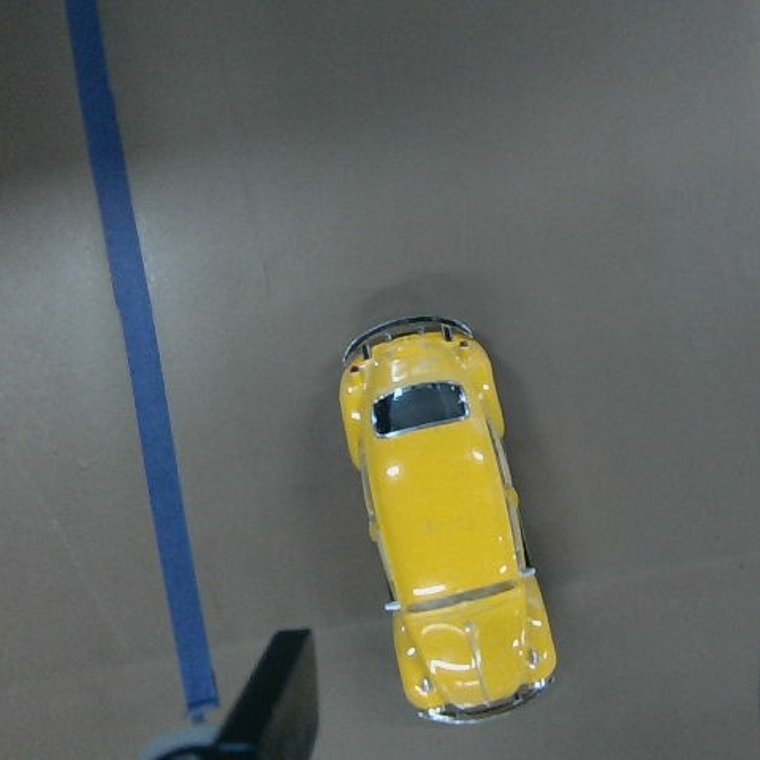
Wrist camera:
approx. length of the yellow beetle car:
5 in
